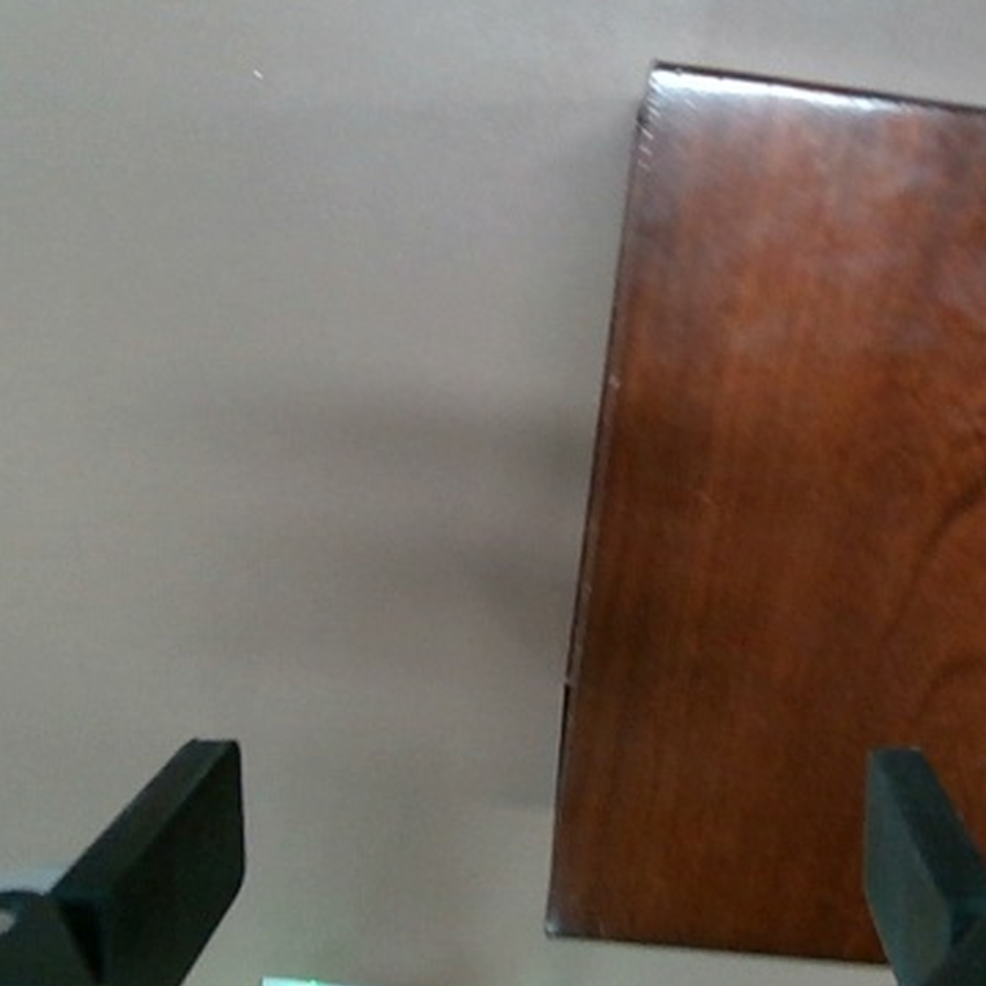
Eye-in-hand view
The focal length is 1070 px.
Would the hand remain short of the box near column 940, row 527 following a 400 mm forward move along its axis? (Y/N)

N.

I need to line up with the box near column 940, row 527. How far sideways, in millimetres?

129 mm to the right.

